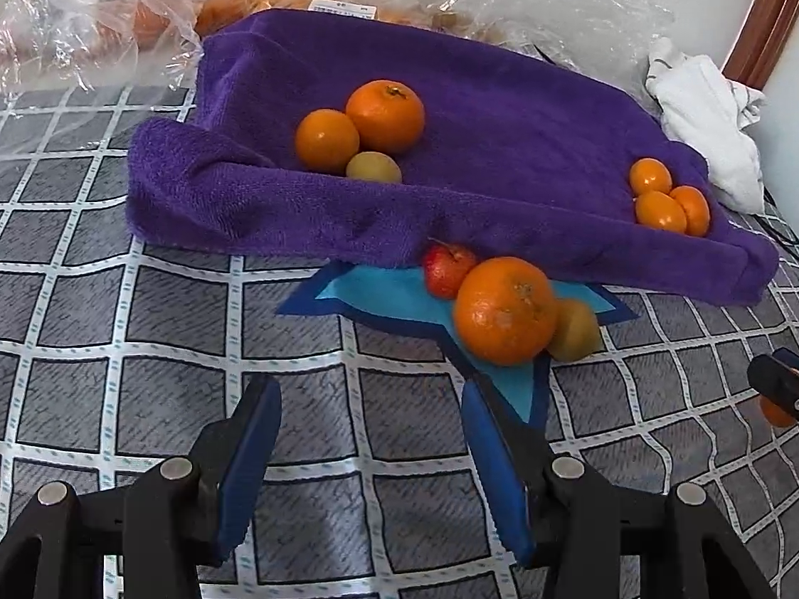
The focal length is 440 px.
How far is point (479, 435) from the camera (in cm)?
9.7
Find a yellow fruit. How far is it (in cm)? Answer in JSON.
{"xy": [578, 338], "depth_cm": 16.3}
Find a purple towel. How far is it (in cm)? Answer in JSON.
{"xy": [519, 165], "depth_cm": 26.0}
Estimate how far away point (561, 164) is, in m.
0.274
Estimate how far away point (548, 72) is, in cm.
32.8
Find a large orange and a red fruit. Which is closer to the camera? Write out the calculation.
Large orange: pixel (506, 304), depth ≈ 15.0 cm
Red fruit: pixel (447, 264), depth ≈ 17.5 cm
Comparison: 15.0 < 17.5
Closer: large orange
